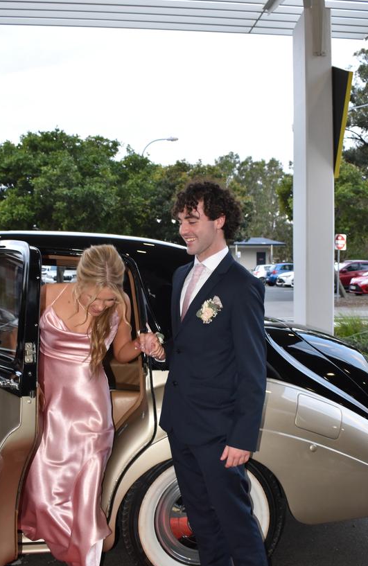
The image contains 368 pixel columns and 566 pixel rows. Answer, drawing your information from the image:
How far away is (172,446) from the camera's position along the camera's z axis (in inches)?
113

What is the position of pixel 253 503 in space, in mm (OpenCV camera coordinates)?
(359, 1135, 3205)

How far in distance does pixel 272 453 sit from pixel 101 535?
3.00 feet

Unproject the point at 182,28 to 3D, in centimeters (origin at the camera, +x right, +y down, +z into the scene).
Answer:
(-2, -419, 1042)

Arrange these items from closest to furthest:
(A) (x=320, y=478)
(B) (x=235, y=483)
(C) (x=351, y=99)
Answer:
(B) (x=235, y=483) < (A) (x=320, y=478) < (C) (x=351, y=99)

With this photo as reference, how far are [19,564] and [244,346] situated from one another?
2044 mm

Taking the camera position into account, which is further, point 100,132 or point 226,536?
point 100,132

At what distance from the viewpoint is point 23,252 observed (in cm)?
284

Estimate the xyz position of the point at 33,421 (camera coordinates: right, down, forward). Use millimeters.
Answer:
(-654, 603, 2713)

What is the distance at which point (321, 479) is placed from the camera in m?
3.19

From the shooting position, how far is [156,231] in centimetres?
3008

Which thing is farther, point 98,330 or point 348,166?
point 348,166

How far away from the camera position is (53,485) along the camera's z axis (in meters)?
2.99

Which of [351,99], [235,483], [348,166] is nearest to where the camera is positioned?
[235,483]

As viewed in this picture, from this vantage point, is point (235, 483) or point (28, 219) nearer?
point (235, 483)

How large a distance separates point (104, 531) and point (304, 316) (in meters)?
6.23

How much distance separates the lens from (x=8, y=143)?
29.4 meters

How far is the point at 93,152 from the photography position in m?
28.0

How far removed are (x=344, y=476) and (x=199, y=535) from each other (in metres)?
0.85

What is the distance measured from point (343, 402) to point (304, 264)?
534cm

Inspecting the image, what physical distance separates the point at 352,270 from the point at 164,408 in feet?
115

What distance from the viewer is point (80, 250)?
337 cm

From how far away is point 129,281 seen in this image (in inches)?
132
